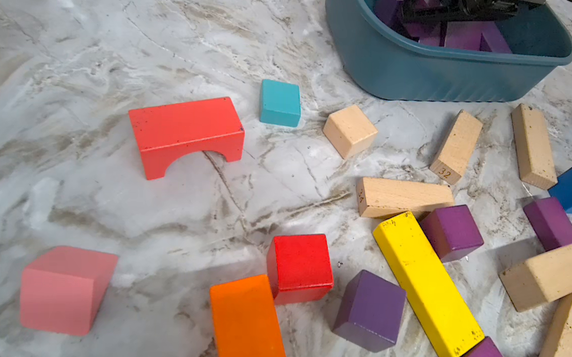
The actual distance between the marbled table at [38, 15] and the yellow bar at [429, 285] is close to 313 mm.
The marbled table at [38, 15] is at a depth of 266 mm.
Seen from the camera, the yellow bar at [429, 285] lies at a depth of 200 mm.
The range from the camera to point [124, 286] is 185 mm.
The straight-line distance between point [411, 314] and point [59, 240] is 202 mm.
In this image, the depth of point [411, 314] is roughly 205 mm.
